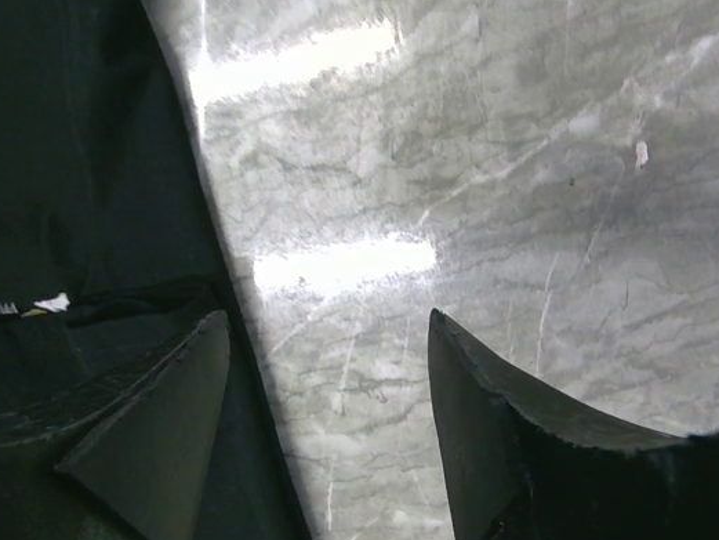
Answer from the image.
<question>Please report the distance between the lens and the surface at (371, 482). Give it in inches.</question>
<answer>9.8 in</answer>
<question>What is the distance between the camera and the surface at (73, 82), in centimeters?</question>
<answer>20.2 cm</answer>
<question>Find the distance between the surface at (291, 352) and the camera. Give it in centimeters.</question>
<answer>23.6 cm</answer>
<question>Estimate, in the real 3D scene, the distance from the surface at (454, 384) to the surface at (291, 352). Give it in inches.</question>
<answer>5.4 in</answer>
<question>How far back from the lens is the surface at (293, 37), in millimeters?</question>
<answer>187 mm</answer>
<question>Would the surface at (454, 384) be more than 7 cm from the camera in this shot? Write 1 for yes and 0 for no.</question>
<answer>1</answer>
